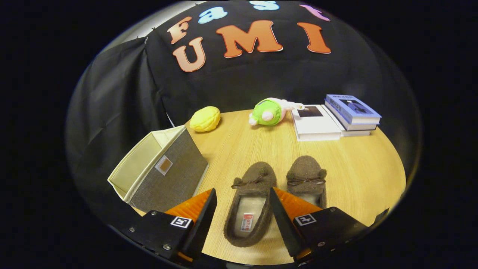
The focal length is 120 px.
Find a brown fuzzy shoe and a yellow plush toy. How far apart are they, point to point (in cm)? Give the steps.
Brown fuzzy shoe: at (306, 174), depth ~ 20.1 cm
Yellow plush toy: at (206, 117), depth ~ 55.5 cm
Difference across the image ~ 35.1 cm
Depth difference = 55.5 - 20.1 = 35.4 cm
Distance = sqrt(difference across the image**2 + depth difference**2) = sqrt(35.1**2 + 35.4**2) = 49.9 cm
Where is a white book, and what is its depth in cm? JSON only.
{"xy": [316, 127], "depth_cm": 36.9}
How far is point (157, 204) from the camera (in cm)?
17.0
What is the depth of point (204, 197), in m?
0.112
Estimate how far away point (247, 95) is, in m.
0.744
